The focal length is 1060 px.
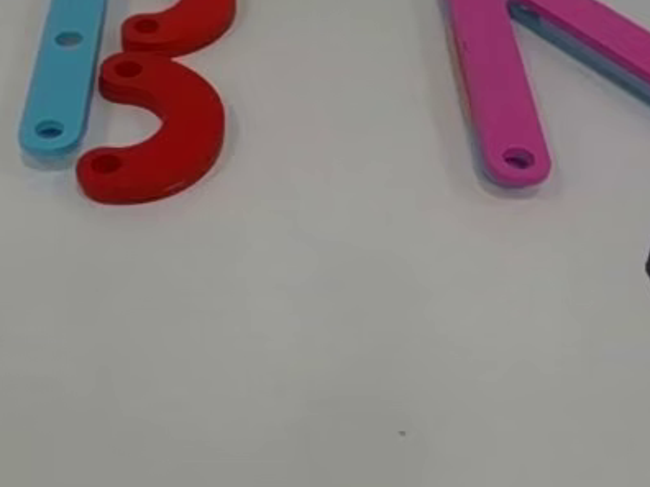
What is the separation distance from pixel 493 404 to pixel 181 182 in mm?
113

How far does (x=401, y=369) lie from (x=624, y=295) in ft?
0.225

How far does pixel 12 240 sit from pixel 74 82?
0.064 m

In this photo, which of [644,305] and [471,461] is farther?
[644,305]

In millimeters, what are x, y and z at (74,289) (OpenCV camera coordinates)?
(-71, 13, 290)

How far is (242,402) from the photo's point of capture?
0.268 metres

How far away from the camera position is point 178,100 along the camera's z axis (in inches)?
13.49

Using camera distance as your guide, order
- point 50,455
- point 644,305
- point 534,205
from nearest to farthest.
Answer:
1. point 50,455
2. point 644,305
3. point 534,205

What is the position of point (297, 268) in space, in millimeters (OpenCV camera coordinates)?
(-9, 7, 302)

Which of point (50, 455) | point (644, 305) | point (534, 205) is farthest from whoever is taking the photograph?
point (534, 205)

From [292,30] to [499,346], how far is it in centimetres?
15.3

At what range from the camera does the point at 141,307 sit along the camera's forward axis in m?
0.287

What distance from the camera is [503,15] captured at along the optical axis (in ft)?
1.258

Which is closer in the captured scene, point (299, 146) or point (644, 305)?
point (644, 305)

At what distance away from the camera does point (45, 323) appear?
0.920 feet

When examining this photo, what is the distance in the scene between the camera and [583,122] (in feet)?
1.173

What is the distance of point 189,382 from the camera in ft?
0.887

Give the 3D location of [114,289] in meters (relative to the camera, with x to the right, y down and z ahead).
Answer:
(-0.060, 0.013, 0.291)

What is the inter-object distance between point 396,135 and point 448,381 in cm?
9.8

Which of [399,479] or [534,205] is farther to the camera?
[534,205]

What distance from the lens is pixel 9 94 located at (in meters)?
0.350

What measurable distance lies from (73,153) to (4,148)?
23 mm

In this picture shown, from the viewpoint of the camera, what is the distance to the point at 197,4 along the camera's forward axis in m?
0.383
